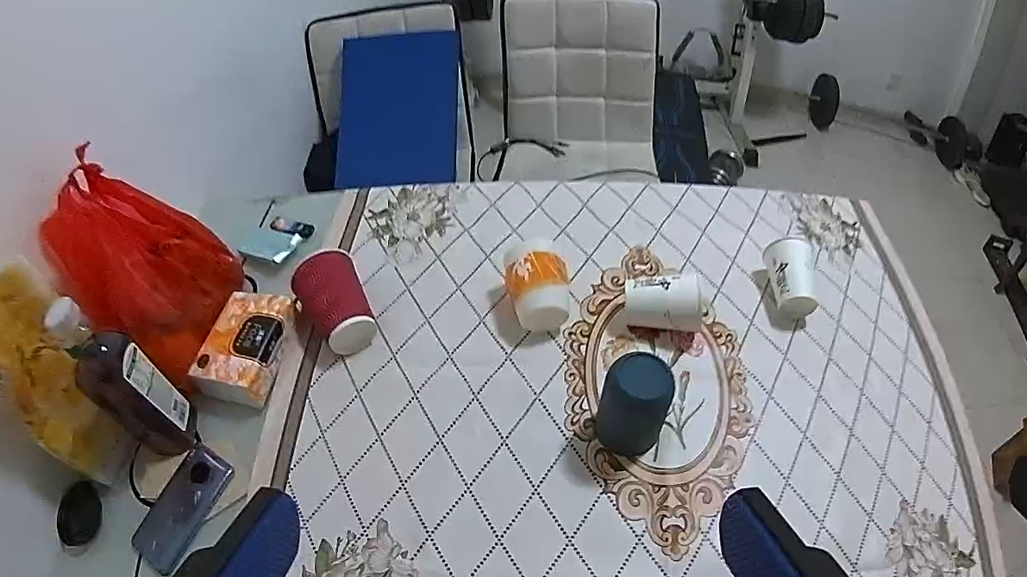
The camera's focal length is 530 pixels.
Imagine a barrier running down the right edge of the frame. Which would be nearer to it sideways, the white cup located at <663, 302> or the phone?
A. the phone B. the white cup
B. the white cup
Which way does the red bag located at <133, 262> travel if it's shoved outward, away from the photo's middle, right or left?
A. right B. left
B. left
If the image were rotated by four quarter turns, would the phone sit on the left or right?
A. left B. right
A. left
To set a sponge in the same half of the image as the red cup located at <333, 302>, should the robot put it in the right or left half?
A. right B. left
B. left
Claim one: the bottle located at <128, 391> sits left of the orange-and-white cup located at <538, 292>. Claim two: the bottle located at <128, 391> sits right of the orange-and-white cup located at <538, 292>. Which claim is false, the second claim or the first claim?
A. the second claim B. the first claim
A. the second claim
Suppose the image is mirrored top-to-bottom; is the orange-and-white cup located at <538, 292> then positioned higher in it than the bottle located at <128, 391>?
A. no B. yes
A. no
